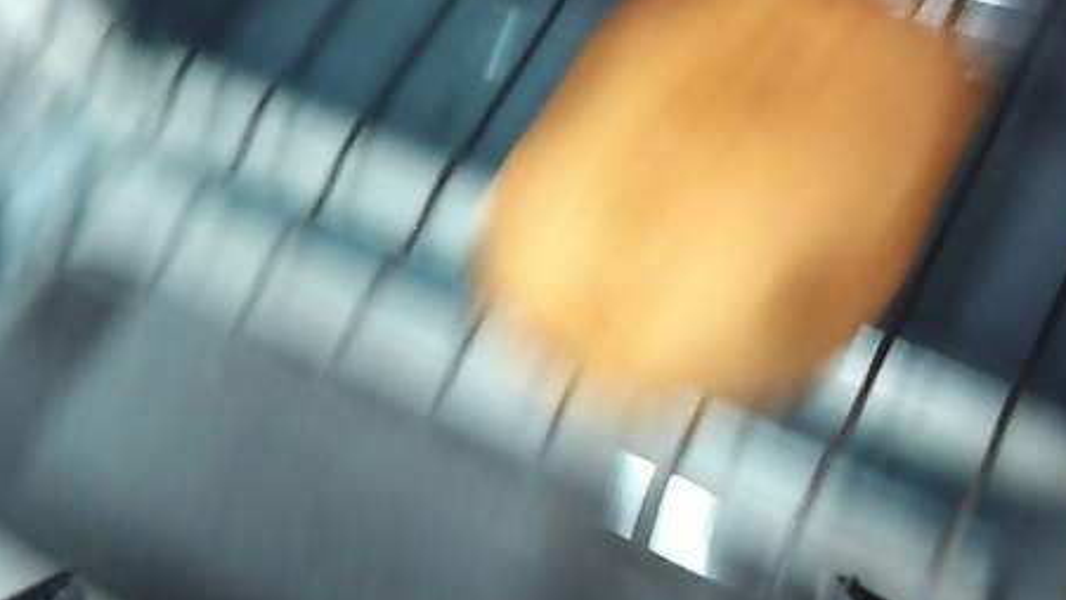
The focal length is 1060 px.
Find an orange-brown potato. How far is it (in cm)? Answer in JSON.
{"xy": [717, 197], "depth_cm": 15.3}
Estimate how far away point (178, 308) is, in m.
0.30
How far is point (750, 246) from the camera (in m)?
0.15
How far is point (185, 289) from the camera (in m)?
0.31
